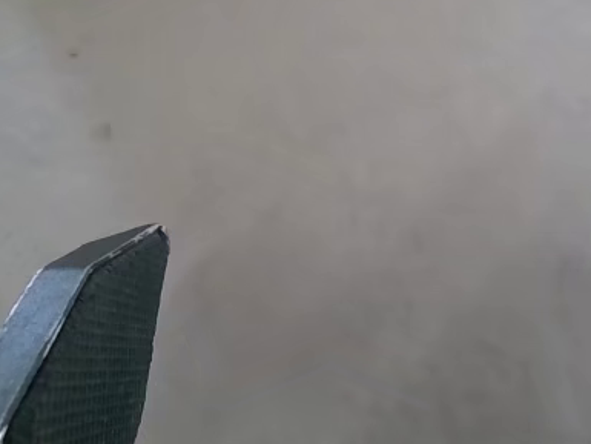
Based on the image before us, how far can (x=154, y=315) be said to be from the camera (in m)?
0.092

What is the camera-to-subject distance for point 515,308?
0.110 metres

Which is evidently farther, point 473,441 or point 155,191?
point 155,191

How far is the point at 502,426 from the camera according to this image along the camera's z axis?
9.9 cm

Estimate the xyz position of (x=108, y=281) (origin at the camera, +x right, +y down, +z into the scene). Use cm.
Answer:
(-2.4, 0.8, 7.8)

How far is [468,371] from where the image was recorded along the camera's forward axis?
0.105 metres

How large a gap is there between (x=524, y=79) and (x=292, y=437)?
107 mm

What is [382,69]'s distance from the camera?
0.159 meters

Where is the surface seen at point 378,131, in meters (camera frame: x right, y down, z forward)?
(0.020, -0.022, 0.144)

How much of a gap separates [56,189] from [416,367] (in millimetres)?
91

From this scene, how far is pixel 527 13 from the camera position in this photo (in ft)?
0.558

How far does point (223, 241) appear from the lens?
12.7 centimetres

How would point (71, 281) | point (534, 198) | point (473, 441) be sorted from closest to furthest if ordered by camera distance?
point (71, 281) < point (473, 441) < point (534, 198)

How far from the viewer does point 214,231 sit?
0.129 meters

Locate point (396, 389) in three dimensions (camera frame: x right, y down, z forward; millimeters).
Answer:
(18, 29, 106)

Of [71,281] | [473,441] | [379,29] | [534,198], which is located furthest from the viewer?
[379,29]

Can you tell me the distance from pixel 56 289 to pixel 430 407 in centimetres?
6.4

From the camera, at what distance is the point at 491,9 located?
172 mm

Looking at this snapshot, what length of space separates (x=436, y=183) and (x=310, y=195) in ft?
0.091

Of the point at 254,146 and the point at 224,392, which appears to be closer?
the point at 224,392

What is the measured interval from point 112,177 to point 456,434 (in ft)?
0.305

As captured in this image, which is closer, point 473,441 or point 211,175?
point 473,441
